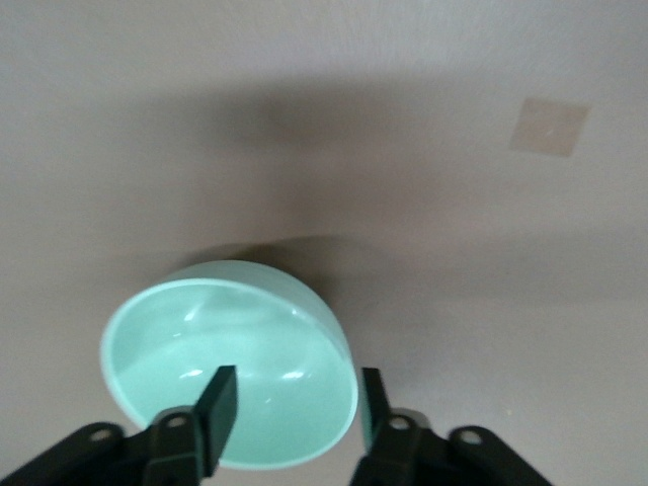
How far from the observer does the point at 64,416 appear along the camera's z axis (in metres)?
0.309

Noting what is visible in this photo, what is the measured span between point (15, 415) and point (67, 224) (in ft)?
0.651

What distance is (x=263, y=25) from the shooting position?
17.3cm

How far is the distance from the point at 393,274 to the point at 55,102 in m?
0.199

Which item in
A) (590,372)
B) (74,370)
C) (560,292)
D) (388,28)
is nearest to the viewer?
(388,28)

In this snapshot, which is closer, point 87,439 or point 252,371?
point 87,439

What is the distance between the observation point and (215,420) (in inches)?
4.96

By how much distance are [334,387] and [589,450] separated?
0.201 meters

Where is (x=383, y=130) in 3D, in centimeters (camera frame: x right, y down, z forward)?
(2.7, -5.5, 18.8)

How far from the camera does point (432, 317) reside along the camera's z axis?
0.235 m

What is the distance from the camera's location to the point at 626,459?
0.275 meters

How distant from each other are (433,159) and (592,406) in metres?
0.203

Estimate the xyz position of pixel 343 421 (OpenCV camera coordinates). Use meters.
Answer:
(0.009, 0.090, 0.198)

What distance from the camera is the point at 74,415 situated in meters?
0.308

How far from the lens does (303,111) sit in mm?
187

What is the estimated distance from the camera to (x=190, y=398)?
0.757 ft

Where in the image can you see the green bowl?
(228, 358)

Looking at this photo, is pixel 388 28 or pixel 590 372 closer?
pixel 388 28
